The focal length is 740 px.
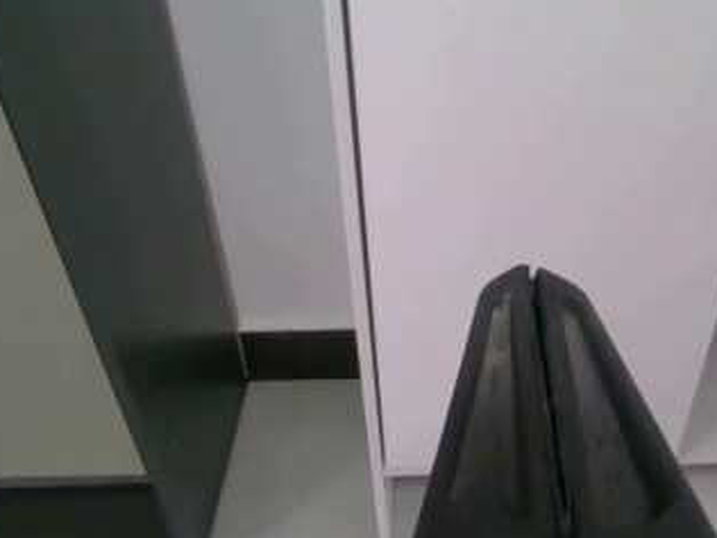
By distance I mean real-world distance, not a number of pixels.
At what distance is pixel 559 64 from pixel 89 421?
42.2cm

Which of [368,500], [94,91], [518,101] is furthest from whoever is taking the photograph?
[368,500]

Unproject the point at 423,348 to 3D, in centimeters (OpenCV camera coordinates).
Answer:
(4.9, 5.9, 54.2)

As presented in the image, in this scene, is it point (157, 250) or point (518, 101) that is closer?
point (518, 101)

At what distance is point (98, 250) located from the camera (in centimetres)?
53.7

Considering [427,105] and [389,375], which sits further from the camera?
[389,375]

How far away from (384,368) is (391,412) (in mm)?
46

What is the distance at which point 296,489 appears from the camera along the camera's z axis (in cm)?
75.7

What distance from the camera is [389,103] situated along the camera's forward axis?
17.02 inches

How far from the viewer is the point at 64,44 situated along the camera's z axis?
1.649 feet

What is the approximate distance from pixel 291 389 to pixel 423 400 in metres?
0.320

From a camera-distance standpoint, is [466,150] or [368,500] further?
[368,500]

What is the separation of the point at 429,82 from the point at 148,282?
30.6 cm

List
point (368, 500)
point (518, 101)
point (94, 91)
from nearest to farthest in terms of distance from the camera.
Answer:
point (518, 101)
point (94, 91)
point (368, 500)

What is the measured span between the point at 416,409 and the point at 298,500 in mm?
228

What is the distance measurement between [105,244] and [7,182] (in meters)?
0.086

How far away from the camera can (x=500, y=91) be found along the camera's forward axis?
1.373 feet

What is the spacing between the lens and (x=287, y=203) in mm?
775

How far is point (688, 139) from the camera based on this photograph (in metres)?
0.420

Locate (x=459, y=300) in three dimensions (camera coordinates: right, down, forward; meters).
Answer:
(0.070, 0.022, 0.507)

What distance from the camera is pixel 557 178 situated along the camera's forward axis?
444 mm

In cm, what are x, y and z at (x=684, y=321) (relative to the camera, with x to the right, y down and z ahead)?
(22.8, 3.6, 49.2)

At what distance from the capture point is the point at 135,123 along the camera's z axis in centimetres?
60.9
